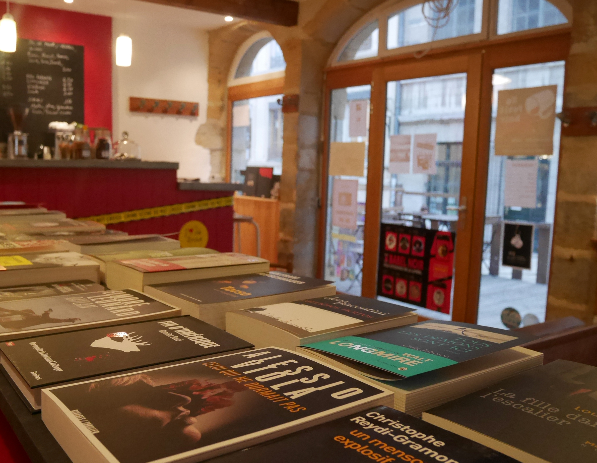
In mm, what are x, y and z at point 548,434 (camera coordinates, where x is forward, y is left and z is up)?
(477, -227, -184)

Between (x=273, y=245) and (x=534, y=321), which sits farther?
(x=273, y=245)

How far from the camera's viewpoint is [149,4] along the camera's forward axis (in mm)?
5134

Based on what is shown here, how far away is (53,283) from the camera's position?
3.45 ft

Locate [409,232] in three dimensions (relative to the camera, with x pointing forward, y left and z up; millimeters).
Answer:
(4160, -881, -10)

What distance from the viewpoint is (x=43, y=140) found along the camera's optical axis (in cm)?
439

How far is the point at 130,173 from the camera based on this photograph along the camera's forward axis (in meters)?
3.81

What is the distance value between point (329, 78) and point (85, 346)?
4480 millimetres

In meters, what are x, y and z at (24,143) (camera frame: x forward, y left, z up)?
(3.96, 2.05, 0.65)

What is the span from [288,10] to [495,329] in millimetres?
4582

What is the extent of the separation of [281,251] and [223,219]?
0.87 meters

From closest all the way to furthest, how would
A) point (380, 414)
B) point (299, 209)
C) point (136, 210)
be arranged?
point (380, 414), point (136, 210), point (299, 209)

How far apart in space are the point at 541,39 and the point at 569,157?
2.78 ft

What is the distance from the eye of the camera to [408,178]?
4127 millimetres

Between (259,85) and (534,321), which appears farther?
(259,85)

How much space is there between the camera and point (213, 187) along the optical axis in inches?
163

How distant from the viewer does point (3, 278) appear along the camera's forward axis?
1020 mm

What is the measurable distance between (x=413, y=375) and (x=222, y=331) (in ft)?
0.97

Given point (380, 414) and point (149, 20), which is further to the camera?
point (149, 20)

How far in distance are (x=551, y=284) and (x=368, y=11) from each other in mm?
2767

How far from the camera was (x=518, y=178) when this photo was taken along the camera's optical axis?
3391 mm

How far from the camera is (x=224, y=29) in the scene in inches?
237

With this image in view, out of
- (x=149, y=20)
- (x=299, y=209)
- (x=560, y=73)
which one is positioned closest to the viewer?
(x=560, y=73)
